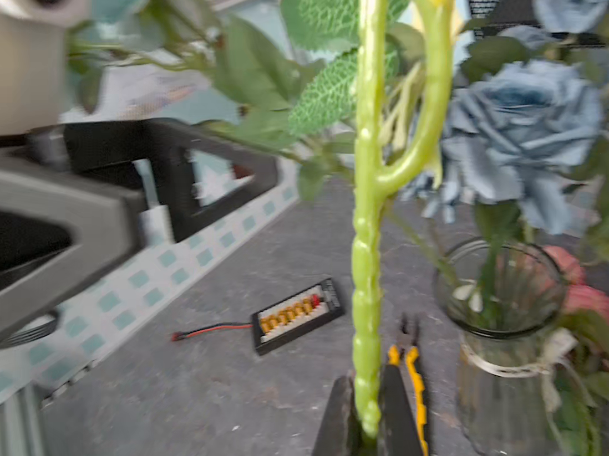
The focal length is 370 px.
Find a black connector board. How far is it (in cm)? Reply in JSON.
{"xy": [313, 305], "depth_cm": 59.4}
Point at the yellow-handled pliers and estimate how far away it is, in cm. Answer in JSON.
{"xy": [406, 344], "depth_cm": 50.1}
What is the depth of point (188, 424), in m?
0.51
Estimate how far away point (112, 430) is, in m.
0.53
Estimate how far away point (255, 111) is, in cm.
22.1
